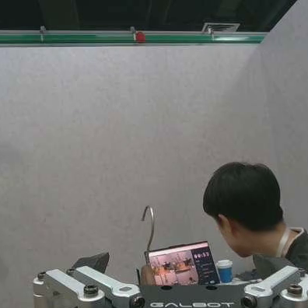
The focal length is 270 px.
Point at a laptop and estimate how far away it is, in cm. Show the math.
Location: (182, 265)
Edges: (152, 271), (213, 261)
Apparent size = sqrt((213 - 152)^2 + (271 - 261)^2) = 62 px
Actual size: about 29.2 cm
Depth = focal length * actual size / apparent size = 270 * 29.2 / 62 = 127.2 cm
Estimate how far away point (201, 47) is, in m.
1.59
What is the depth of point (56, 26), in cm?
286.5
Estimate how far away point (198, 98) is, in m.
1.55
